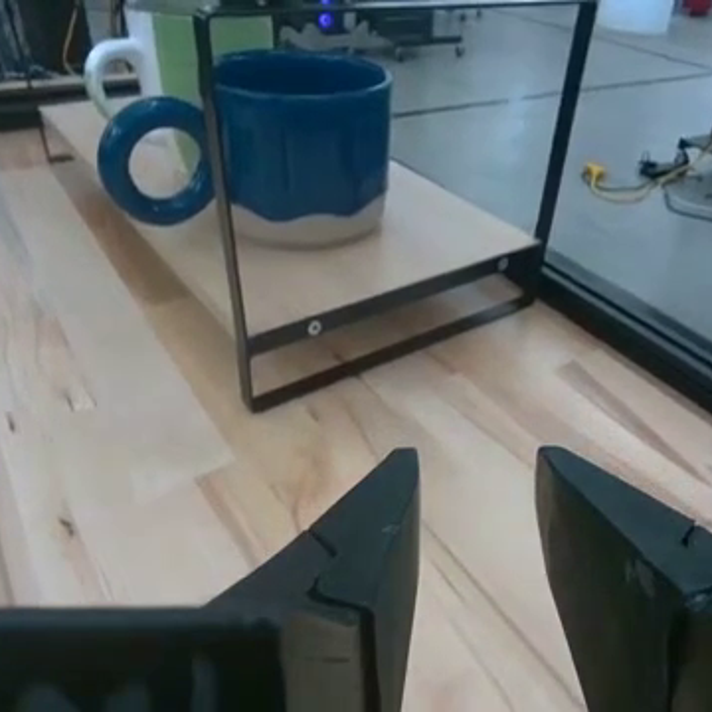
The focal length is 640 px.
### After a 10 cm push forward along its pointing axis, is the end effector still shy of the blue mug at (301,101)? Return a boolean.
True

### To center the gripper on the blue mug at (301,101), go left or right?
left

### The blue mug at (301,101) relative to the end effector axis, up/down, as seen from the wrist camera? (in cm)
up: 6.3

